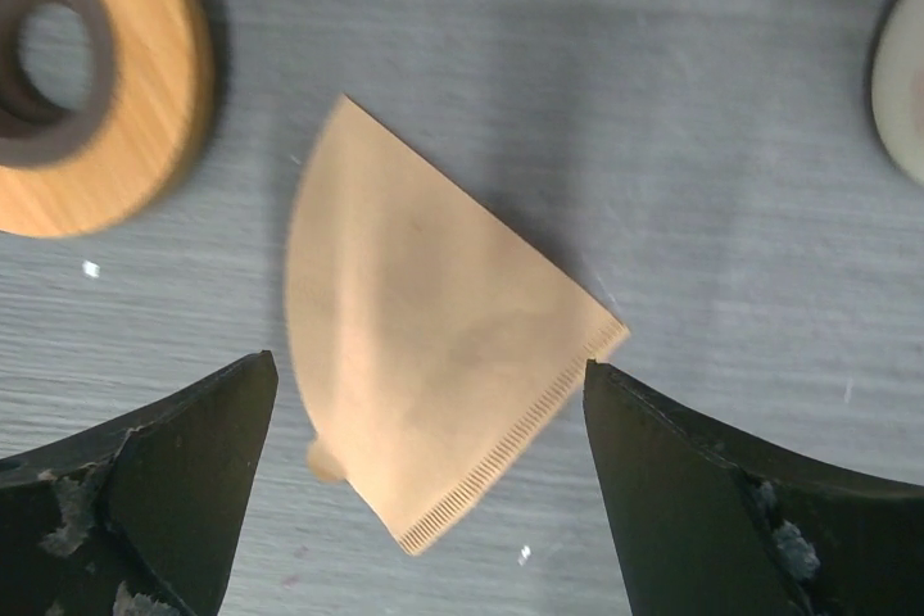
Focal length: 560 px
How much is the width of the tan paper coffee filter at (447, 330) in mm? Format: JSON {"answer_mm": 106}
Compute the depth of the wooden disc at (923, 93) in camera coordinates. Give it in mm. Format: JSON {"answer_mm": 138}
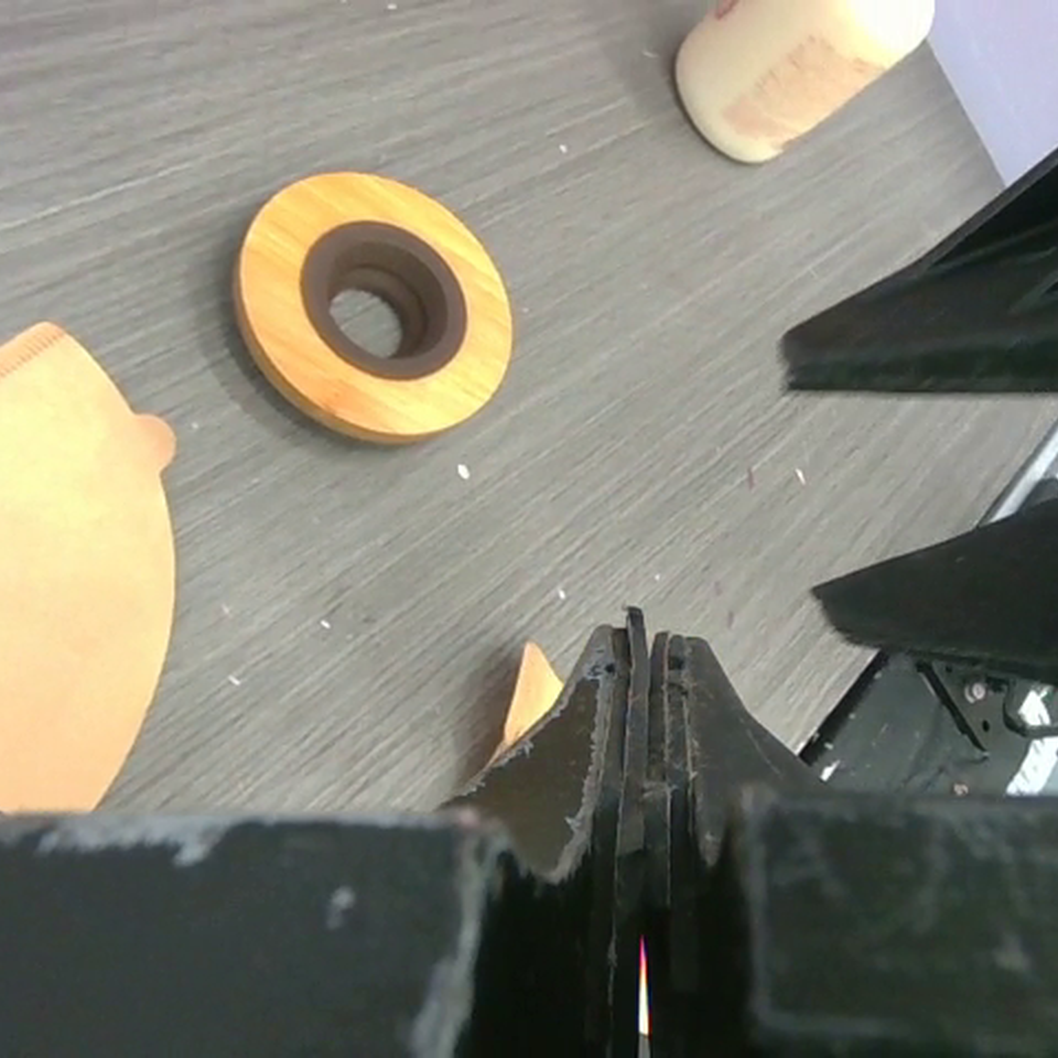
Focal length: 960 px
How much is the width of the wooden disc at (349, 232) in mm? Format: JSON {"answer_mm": 98}
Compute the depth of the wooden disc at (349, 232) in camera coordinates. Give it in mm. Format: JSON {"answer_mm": 338}
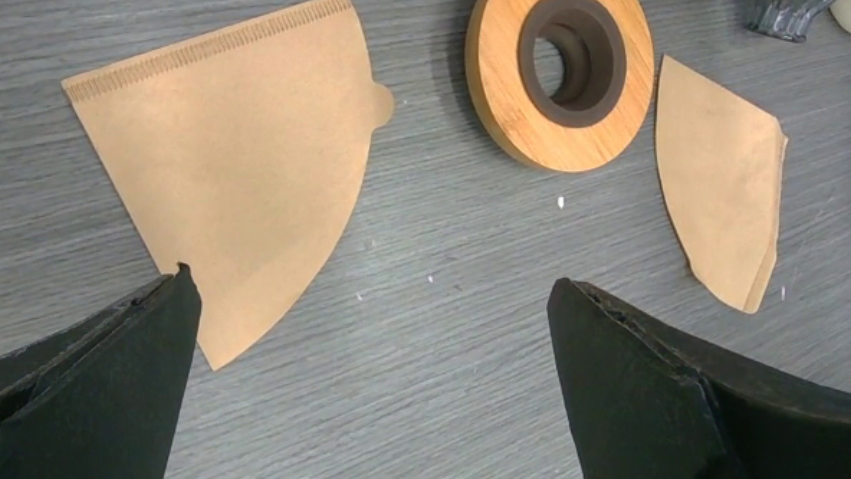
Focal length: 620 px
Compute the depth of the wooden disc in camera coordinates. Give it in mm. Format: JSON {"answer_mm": 277}
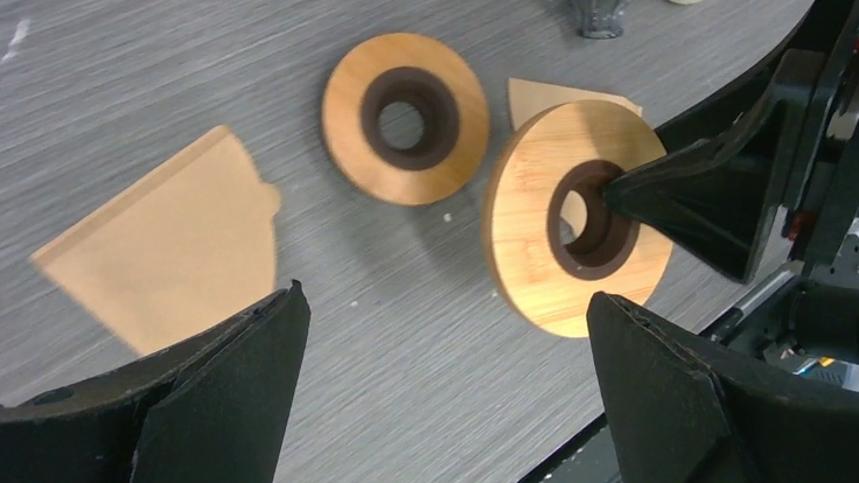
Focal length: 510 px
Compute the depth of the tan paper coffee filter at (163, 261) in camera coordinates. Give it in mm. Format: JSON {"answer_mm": 270}
